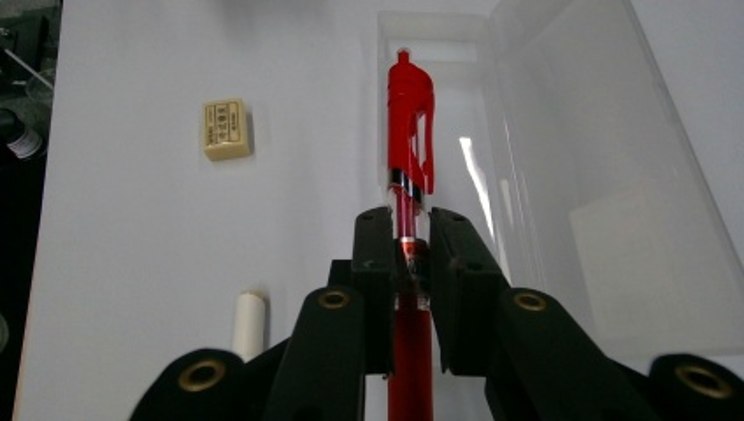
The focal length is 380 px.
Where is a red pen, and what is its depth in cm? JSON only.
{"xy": [409, 81], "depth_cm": 11.2}
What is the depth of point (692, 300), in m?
0.126
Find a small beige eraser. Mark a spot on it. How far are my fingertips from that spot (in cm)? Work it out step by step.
Where the fingertips would meet: pixel (401, 232), depth: about 11.2 cm
Small beige eraser: pixel (225, 130), depth: about 20.9 cm
Forward = object depth - fingertip depth = 20.9 - 11.2 = 9.7 cm
Right of the fingertips: about -8.9 cm
Down from the fingertips: about -5.0 cm
Straight-line distance = sqrt(forward^2 + right^2 + down^2) = sqrt(9.7^2 + (-8.9)^2 + (-5.0)^2) = 14.1 cm
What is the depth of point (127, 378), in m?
0.169
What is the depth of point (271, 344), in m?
0.176
